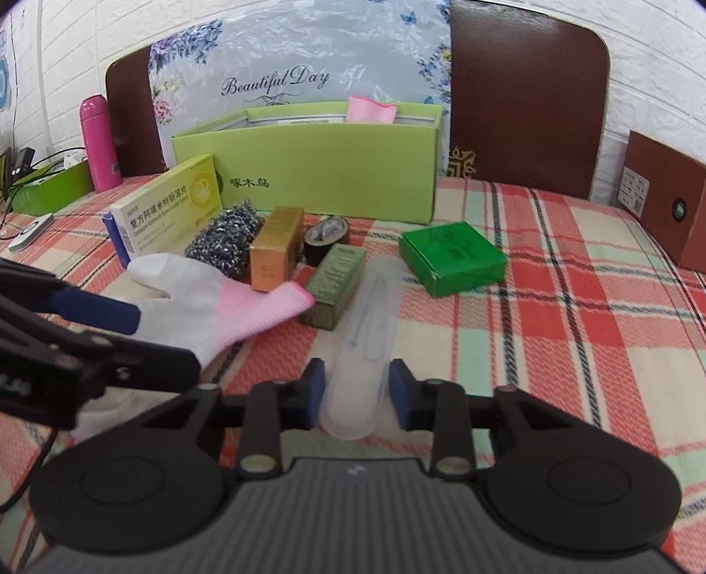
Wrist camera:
* **real distance point (360, 252) to point (211, 348):** 4.4 in
* **point (360, 252) depth estimate:** 8.7 in
* **point (555, 41) to point (504, 31) dist:** 2.6 in
